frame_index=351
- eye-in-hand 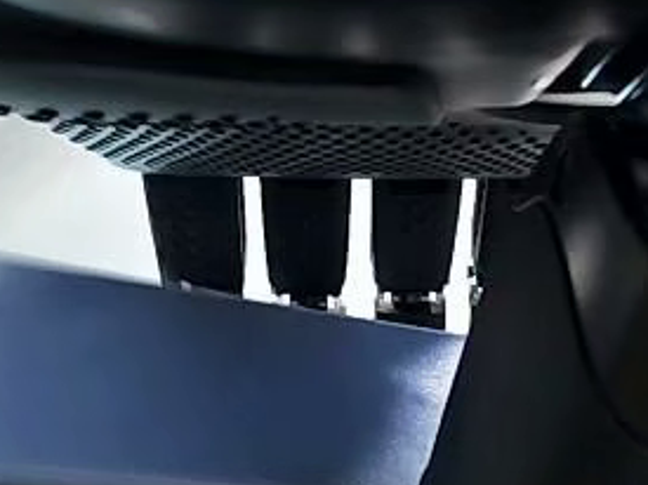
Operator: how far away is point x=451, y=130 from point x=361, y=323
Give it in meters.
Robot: Looks like 0.040 meters.
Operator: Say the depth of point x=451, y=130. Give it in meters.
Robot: 0.084 meters, roughly.
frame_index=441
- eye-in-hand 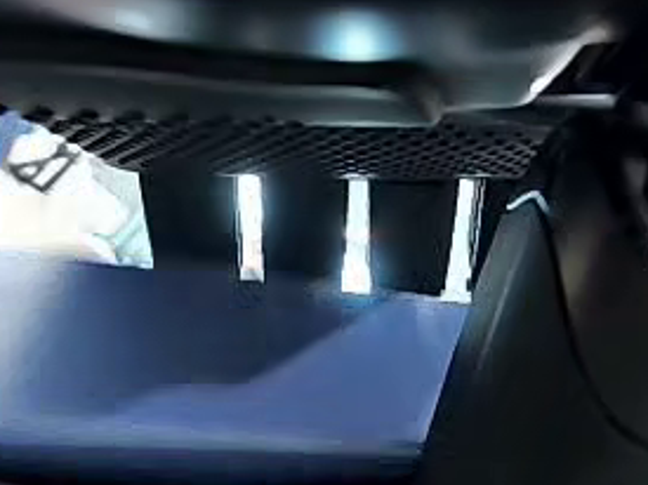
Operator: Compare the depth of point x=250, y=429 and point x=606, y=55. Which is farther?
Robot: I'd go with point x=250, y=429.
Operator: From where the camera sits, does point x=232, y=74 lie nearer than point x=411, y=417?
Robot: Yes
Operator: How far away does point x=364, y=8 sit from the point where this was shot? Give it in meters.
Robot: I'd estimate 0.056 meters.
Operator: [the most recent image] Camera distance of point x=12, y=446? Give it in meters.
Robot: Depth: 0.089 meters.
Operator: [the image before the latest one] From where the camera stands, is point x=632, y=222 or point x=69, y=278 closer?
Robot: Point x=632, y=222 is nearer.
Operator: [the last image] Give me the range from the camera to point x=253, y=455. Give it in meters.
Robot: Looks like 0.086 meters.
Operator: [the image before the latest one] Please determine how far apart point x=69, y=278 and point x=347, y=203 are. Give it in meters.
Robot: ~0.049 meters
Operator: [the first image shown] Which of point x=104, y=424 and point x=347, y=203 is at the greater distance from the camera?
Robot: The more distant is point x=347, y=203.
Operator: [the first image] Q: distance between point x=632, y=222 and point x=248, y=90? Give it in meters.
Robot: About 0.035 meters.
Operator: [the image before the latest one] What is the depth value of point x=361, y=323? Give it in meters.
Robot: That's 0.112 meters.
